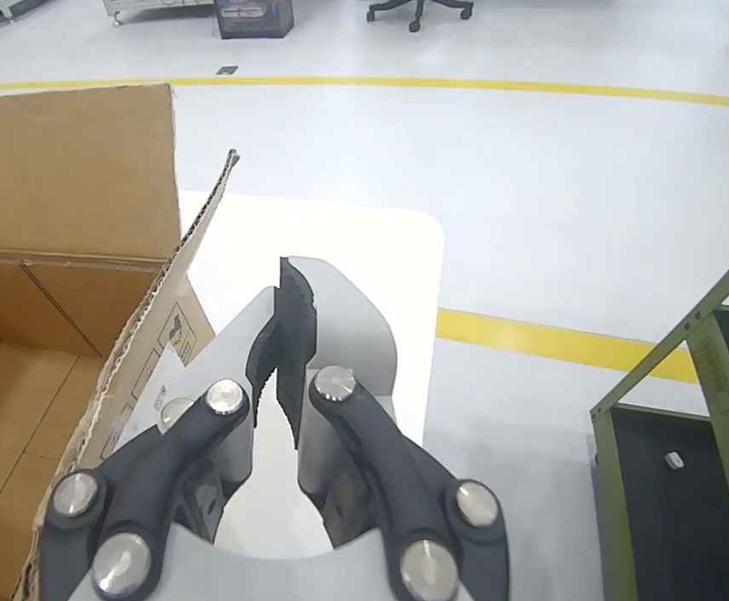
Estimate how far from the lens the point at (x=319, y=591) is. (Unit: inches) 2.3
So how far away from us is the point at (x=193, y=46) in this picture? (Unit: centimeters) 241.5
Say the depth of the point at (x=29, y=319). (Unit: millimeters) 356
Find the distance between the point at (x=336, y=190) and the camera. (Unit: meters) 1.469
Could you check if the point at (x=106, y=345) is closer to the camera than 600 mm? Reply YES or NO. YES
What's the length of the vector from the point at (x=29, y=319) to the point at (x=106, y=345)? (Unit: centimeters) 8.3
